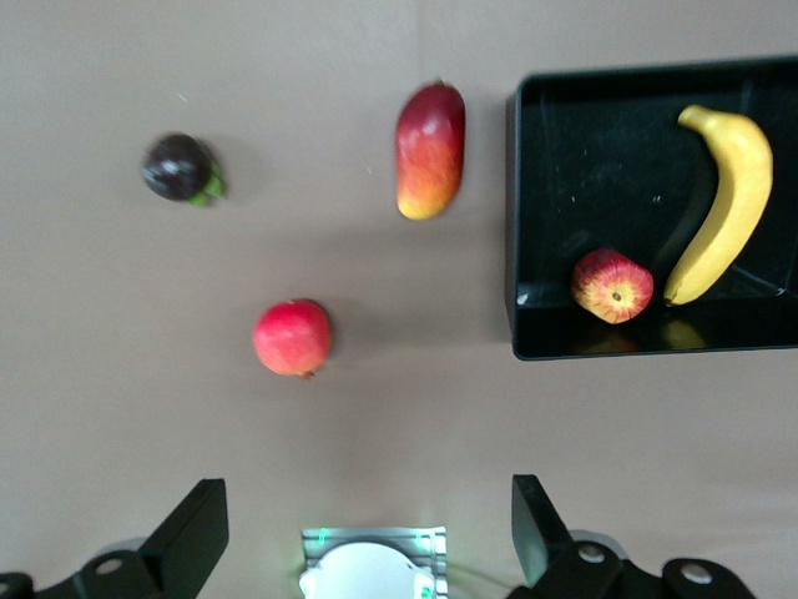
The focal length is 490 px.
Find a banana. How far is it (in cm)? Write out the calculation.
Location: (738, 144)
Edges: (714, 281), (728, 113)
Size in pixels = √((728 - 714)² + (281 - 113)²) = 169 px
True size ≈ 15.6 cm
Distance = focal length × true size / size in pixels = 490 × 15.6 / 169 = 45.2 cm
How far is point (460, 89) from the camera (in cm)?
44.9
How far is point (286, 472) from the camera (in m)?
0.623
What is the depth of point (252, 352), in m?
0.557
